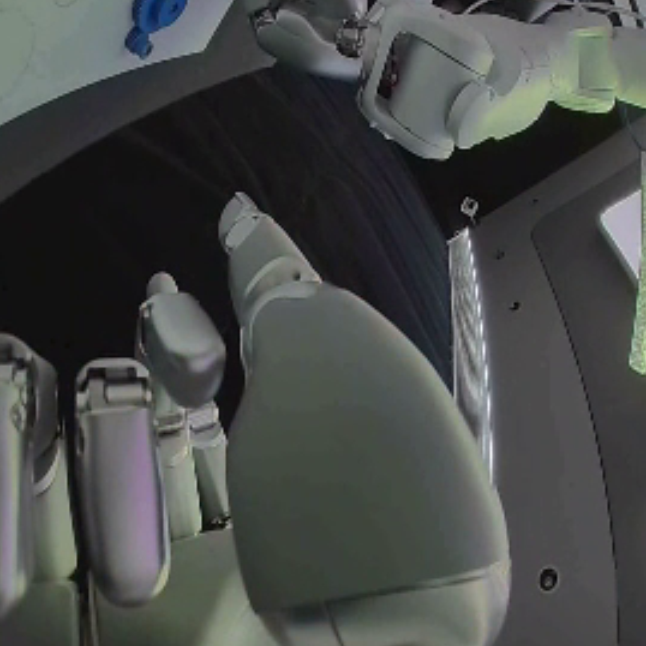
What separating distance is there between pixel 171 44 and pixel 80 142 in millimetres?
141

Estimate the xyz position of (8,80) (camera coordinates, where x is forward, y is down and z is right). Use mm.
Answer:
(126, -139, -202)

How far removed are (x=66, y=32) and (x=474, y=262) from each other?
2652 mm

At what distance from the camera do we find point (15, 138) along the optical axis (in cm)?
17.9

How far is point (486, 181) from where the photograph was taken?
245.3 centimetres

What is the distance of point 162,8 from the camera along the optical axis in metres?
0.201

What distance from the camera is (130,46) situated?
0.717 ft

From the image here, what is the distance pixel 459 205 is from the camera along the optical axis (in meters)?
2.537

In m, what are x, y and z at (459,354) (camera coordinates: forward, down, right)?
(1.989, 0.149, 0.868)

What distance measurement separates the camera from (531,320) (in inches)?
69.15

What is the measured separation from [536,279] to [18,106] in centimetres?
237.6

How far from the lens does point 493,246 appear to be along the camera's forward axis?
237.8cm

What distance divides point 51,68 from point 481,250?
272.2 cm

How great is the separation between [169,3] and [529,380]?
6.130 feet

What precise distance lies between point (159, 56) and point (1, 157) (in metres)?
0.195

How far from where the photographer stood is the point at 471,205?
2522 mm

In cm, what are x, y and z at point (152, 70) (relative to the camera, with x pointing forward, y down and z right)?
(31.2, -25.1, -19.3)

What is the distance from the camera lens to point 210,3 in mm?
284

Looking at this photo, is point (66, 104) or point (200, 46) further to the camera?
point (200, 46)
